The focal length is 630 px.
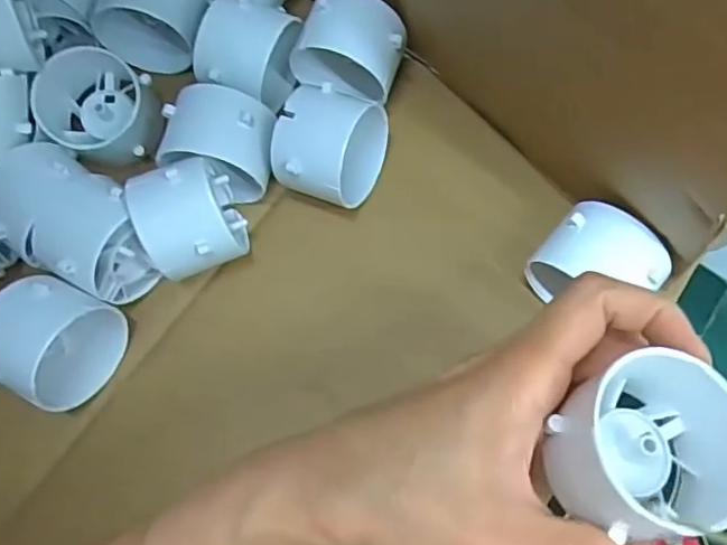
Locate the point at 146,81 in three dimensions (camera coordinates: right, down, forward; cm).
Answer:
(-10.9, -9.7, 33.1)

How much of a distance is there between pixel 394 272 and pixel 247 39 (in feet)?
0.409

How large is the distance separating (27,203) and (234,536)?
0.177m

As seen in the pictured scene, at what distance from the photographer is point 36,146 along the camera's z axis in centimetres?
30.1

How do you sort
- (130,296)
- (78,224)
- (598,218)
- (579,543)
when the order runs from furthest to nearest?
(130,296), (78,224), (598,218), (579,543)

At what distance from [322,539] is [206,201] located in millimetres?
153

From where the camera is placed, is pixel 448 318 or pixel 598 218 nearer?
pixel 598 218

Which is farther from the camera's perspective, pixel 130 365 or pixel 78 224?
pixel 130 365

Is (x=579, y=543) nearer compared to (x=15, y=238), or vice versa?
(x=579, y=543)

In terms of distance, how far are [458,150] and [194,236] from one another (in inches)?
5.19

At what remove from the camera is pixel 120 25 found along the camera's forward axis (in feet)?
1.083

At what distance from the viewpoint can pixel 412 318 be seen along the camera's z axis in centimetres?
28.7

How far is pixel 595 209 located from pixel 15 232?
24.3 centimetres

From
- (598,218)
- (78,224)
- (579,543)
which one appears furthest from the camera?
(78,224)

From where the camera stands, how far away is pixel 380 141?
30.1 centimetres

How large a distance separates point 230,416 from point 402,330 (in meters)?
0.091

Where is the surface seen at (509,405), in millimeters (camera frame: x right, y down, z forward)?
(40, 36, 169)

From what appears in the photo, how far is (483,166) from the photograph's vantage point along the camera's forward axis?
12.04 inches

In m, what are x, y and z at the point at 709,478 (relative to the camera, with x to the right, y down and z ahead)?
(0.103, 0.062, 0.179)

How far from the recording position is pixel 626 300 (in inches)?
6.98

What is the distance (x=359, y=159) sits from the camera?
0.286m

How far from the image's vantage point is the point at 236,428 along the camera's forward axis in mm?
296

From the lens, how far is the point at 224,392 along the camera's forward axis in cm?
30.2
